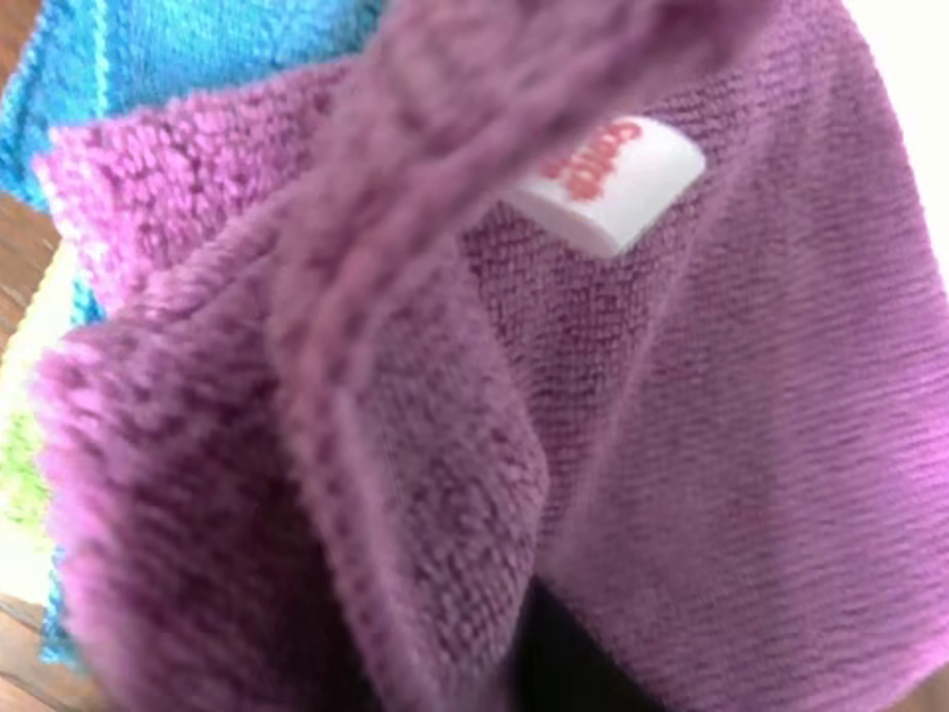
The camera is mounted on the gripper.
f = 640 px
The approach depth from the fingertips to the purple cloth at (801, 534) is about 0.4 inches.
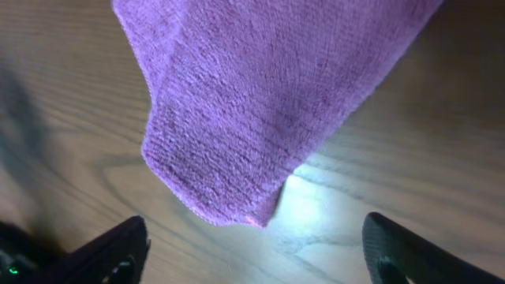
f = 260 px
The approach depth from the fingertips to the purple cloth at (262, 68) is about 2.3 inches.
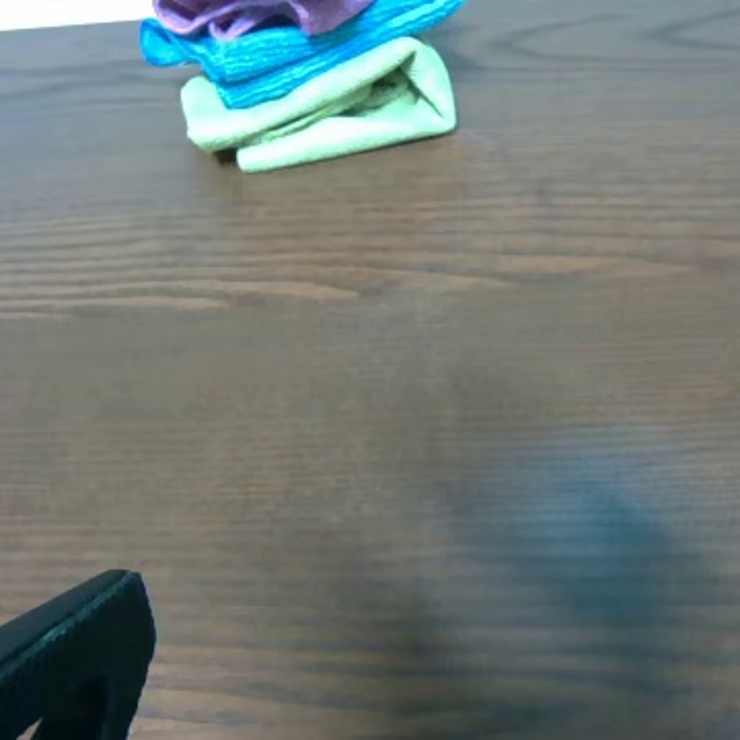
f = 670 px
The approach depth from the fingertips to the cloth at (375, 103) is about 13.7 inches.
